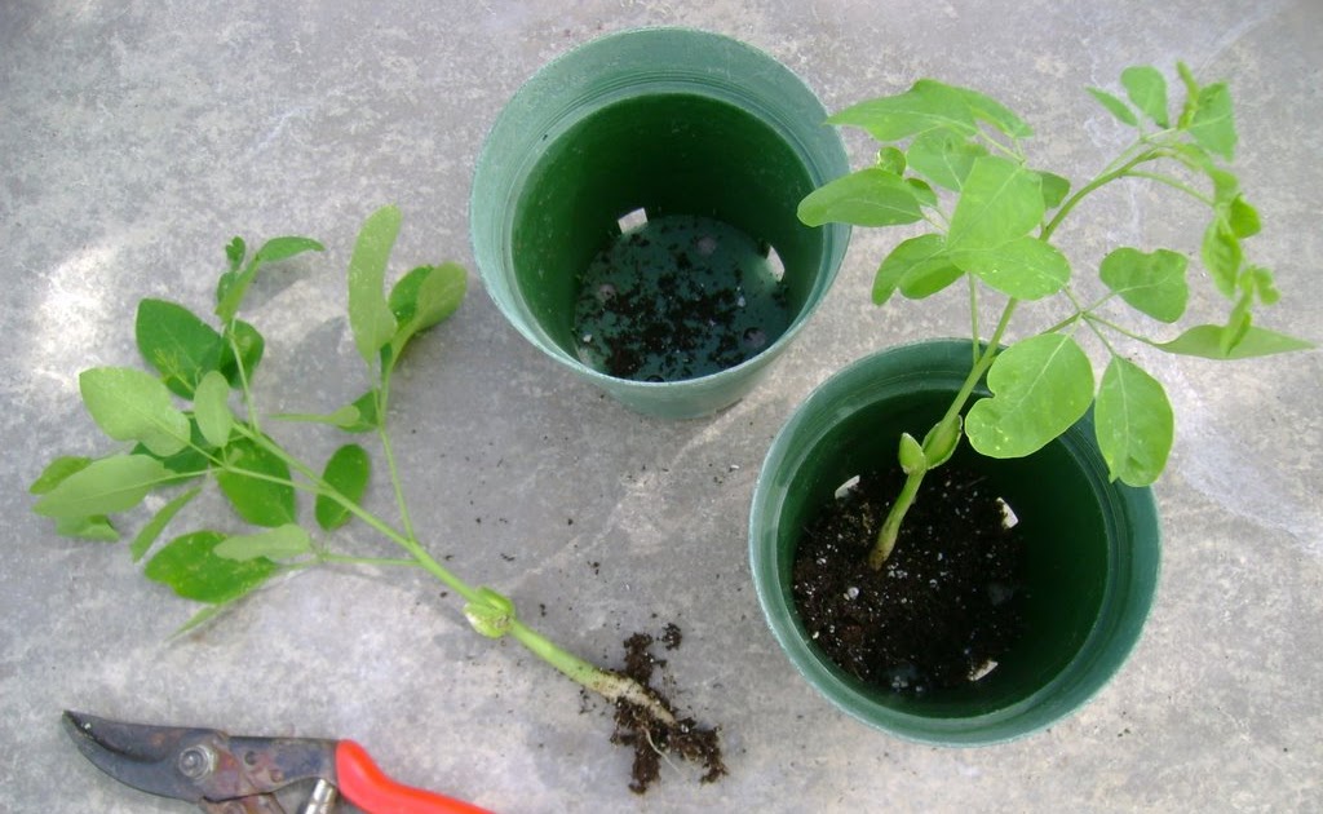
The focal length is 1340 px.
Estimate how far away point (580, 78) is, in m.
0.492
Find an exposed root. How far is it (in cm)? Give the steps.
Location: (659, 725)
Endpoints: (624, 642), (700, 781)
Span in pixels = sqrt((700 - 624)**2 + (781 - 642)**2) = 158 px
Actual span ~ 6.5 cm
Depth = focal length * actual span / span in pixels = 1340 * 6.5 / 158 = 55.1 cm
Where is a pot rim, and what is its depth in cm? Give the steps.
Location: (848, 689)
Endpoints: (765, 463), (1118, 668)
Span in pixels = sqrt((1118 - 765)**2 + (668 - 463)**2) = 408 px
Actual span ~ 13.8 cm
Depth = focal length * actual span / span in pixels = 1340 * 13.8 / 408 = 45.3 cm
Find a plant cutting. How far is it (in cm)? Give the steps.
Location: (269, 482)
Endpoints: (89, 371), (724, 768)
Span in pixels = sqrt((724 - 89)**2 + (768 - 371)**2) = 749 px
Actual span ~ 30.8 cm
Depth = focal length * actual span / span in pixels = 1340 * 30.8 / 749 = 55.1 cm
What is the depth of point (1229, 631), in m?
0.563
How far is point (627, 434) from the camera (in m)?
0.583
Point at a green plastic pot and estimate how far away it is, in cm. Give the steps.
Location: (1054, 531)
Endpoints: (788, 424), (1122, 658)
Span in pixels = sqrt((1122 - 788)**2 + (658 - 424)**2) = 408 px
Actual span ~ 14.4 cm
Depth = focal length * actual span / span in pixels = 1340 * 14.4 / 408 = 47.3 cm
